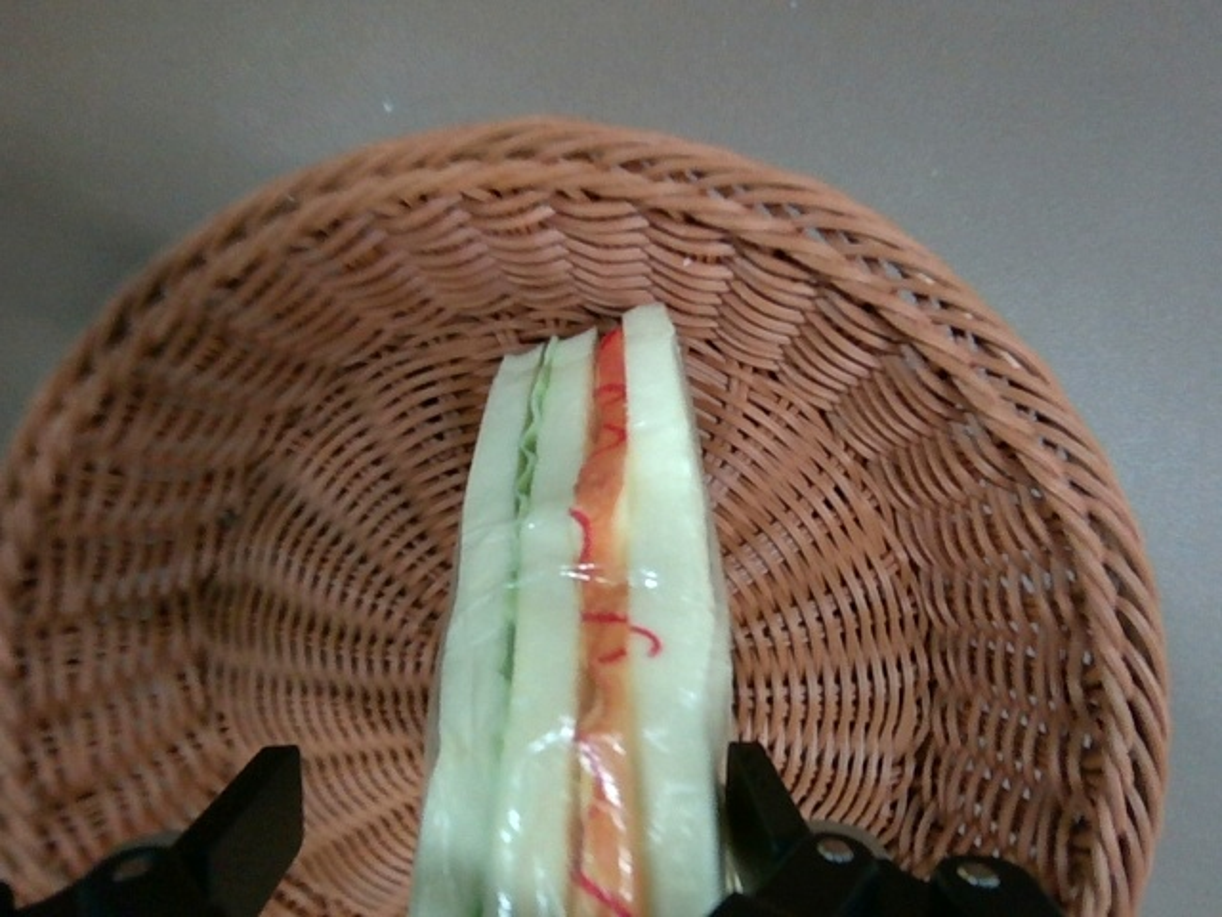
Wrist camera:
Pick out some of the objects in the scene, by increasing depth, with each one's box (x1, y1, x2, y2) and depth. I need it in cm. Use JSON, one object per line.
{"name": "wrapped sandwich", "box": [411, 306, 731, 917], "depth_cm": 13.5}
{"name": "brown wicker basket", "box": [0, 120, 1169, 915], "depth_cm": 21.1}

